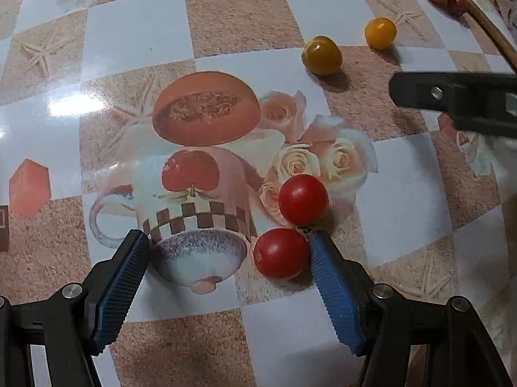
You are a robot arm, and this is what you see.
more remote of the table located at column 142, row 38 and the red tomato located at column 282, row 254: table
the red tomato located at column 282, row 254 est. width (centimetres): 2.3
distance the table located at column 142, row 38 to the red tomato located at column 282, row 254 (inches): 5.4
